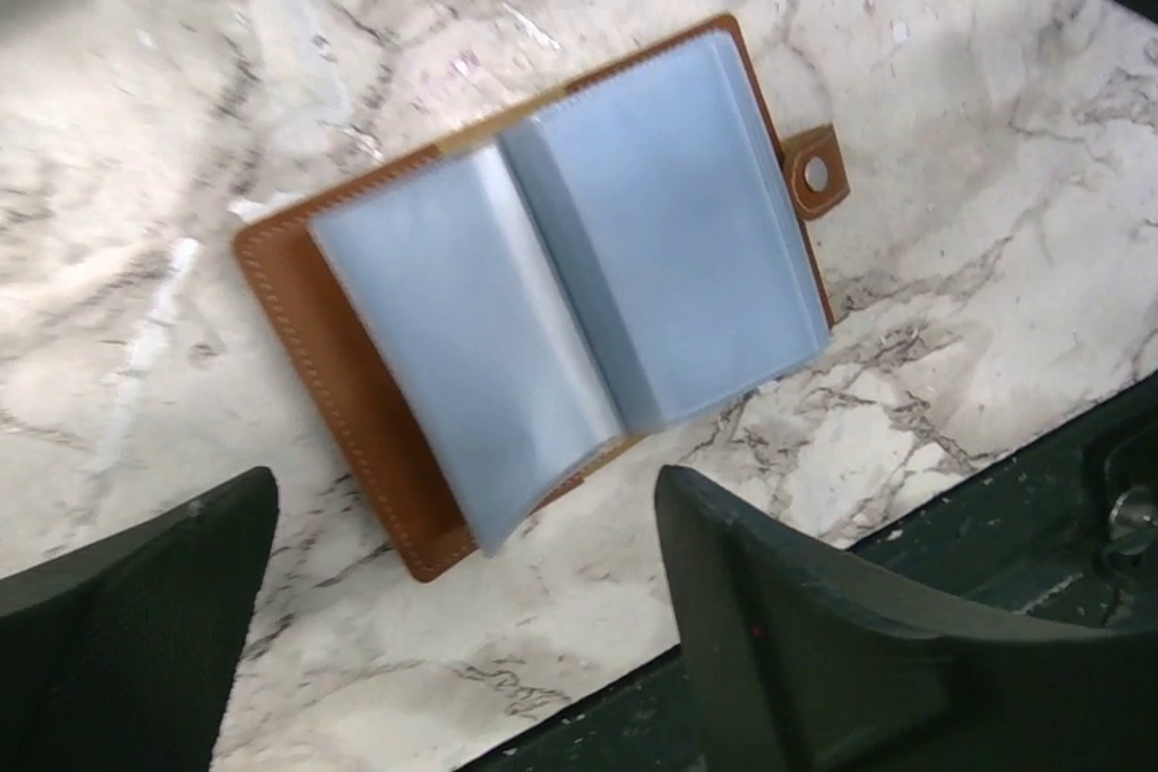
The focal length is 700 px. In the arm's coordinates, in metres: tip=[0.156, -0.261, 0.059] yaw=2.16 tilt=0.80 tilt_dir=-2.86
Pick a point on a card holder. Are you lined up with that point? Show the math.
Card holder: pixel (330, 346)
Going straight down, the gripper lands at: (433, 451)
Offset right in the image ≈ -0.024 m
Offset up in the image ≈ 0.027 m
Image right, in the arm's axes = (cos(yaw), sin(yaw)) = (cos(2.16), sin(2.16)) = (-0.556, 0.831)
Image up, in the arm's axes = (-sin(yaw), cos(yaw)) = (-0.831, -0.556)
Move = offset right · image right + offset up · image up = -0.024 · (-0.556, 0.831) + 0.027 · (-0.831, -0.556) = (-0.009, -0.035) m
New position = tip + move = (0.156, -0.261) + (-0.009, -0.035) = (0.147, -0.296) m
Distance to move = √((-0.009)² + (-0.035)²) = 0.036 m
Lined up (within 0.02 m)? 0.036 ≥ 0.02, so no
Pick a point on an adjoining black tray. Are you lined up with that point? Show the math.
Adjoining black tray: pixel (1002, 542)
Going straight down, the gripper lands at: (433, 451)
Offset right in the image ≈ 0.237 m
Offset up in the image ≈ -0.056 m
Image right, in the arm's axes = (cos(yaw), sin(yaw)) = (cos(2.16), sin(2.16)) = (-0.556, 0.831)
Image up, in the arm's axes = (-sin(yaw), cos(yaw)) = (-0.831, -0.556)
Move = offset right · image right + offset up · image up = 0.237 · (-0.556, 0.831) + (-0.056) · (-0.831, -0.556) = (-0.085, 0.228) m
New position = tip + move = (0.156, -0.261) + (-0.085, 0.228) = (0.071, -0.033) m
Distance to move = √((-0.085)² + 0.228²) = 0.243 m
Lined up (within 0.02 m)? 0.243 ≥ 0.02, so no
